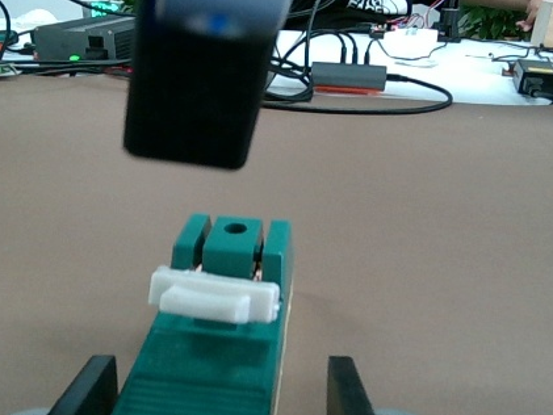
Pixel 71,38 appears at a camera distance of twenty-seven inches.
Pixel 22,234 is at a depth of eleven inches.
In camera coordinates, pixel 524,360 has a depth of eight inches.
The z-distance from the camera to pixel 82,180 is fourteen inches.
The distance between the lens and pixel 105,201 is thirteen inches.
